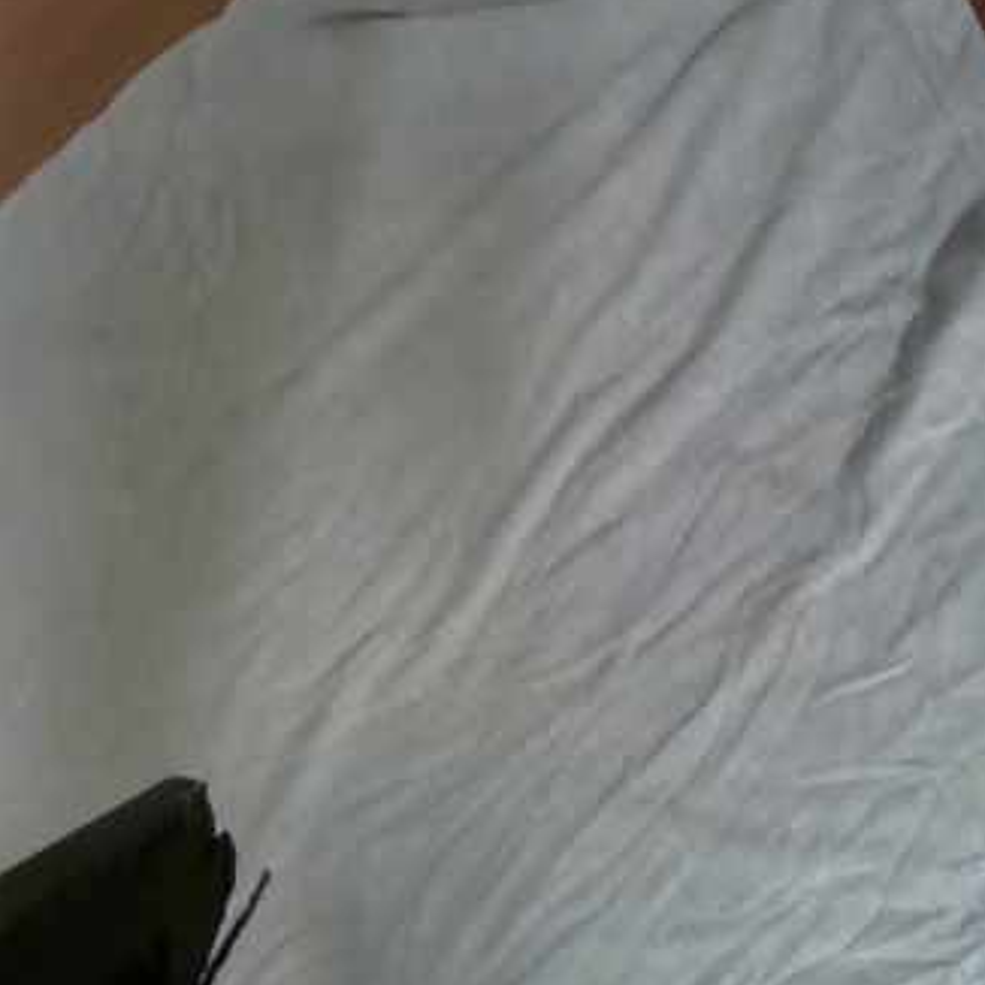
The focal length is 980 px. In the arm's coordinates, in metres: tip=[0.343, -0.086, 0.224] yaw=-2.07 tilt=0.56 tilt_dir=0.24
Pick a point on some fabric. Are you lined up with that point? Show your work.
Fabric: pixel (518, 457)
Spot straight below the gripper: (906, 566)
Gap right in the image ≈ -0.139 m
Gap up in the image ≈ 0.034 m
Image right, in the arm's axes = (cos(yaw), sin(yaw)) = (cos(-2.07), sin(-2.07)) = (-0.479, -0.878)
Image up, in the arm's axes = (-sin(yaw), cos(yaw)) = (0.878, -0.479)
Move = gap right × image right + gap up × image up = -0.139 × (-0.479, -0.878) + 0.034 × (0.878, -0.479) = (0.096, 0.106) m
New position = tip + move = (0.343, -0.086) + (0.096, 0.106) = (0.439, 0.020) m
Distance to move = √(0.096² + 0.106²) = 0.143 m
Lined up (within 0.02 m)? 0.143 ≥ 0.02, so no
